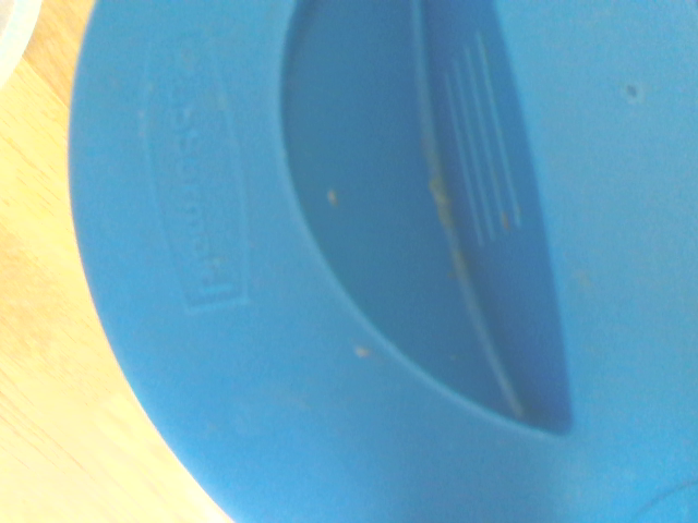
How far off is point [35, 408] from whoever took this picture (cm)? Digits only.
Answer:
34.6
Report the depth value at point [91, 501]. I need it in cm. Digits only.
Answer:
36.6
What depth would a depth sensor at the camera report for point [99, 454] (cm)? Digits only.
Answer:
35.9
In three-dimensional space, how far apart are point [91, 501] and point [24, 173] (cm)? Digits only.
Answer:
18.2
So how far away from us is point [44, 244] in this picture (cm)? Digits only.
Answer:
32.4
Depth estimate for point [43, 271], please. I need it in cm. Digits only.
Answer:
32.7
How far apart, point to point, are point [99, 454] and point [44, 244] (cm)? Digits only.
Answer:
11.9
